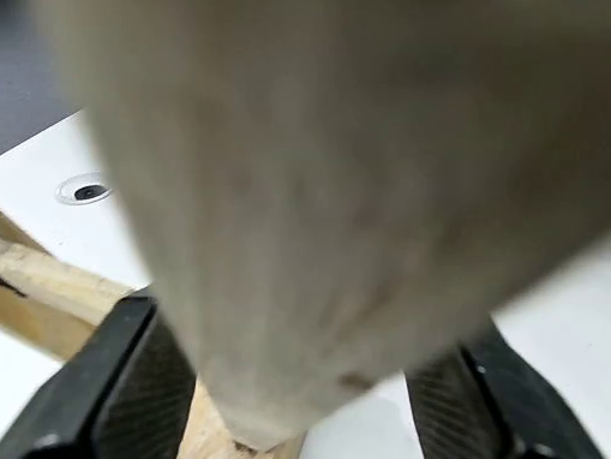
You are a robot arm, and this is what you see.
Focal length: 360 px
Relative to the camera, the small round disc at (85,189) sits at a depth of 0.405 meters.
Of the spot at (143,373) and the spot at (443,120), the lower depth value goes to the spot at (443,120).
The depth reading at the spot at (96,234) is 0.348 meters.
